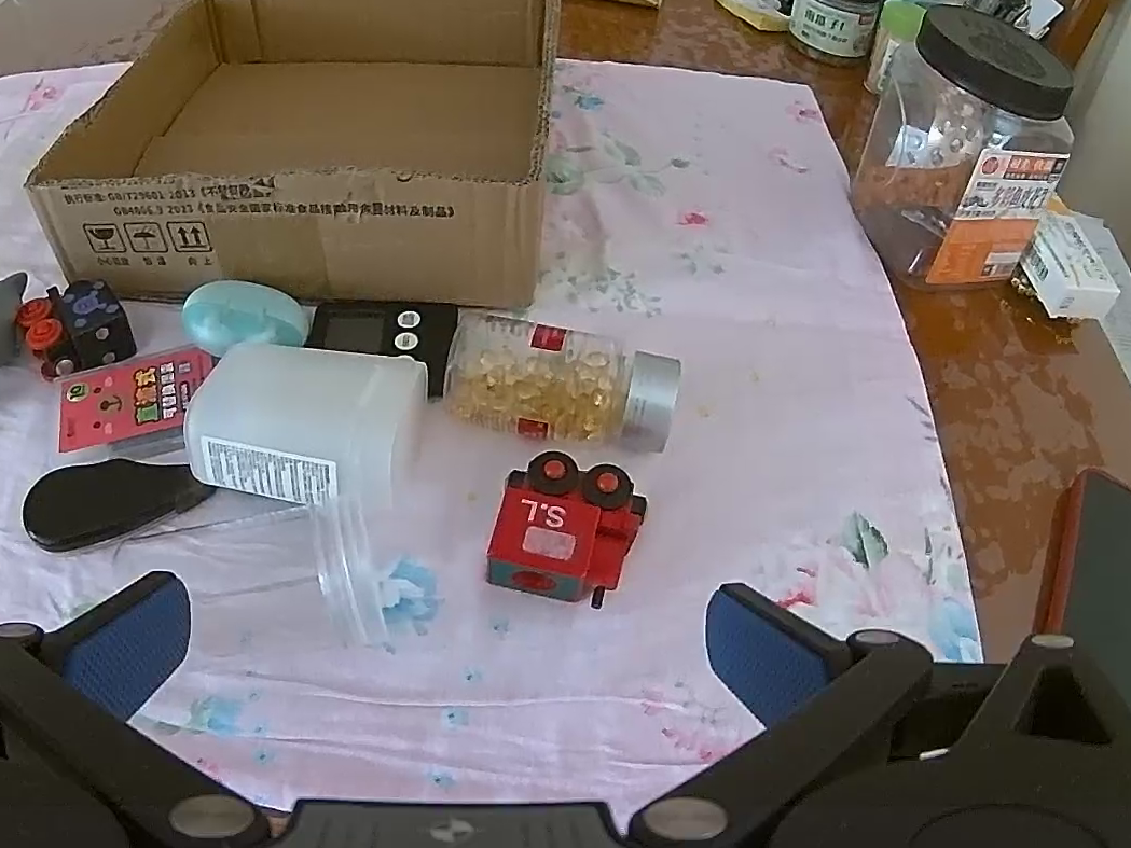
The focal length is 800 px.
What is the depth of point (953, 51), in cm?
31.4
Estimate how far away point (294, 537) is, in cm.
31.3
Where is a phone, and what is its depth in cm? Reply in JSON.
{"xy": [1115, 566], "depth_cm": 27.3}
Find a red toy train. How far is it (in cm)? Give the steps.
Position in the image: (564, 523)
Edges: (498, 511), (632, 544)
Apparent span = √((632 − 498)² + (544 − 511)²) = 138 px
Physical span ≈ 5.1 cm
Depth = focal length × physical span / apparent span = 800 × 5.1 / 138 = 29.6 cm
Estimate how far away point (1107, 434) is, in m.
0.34
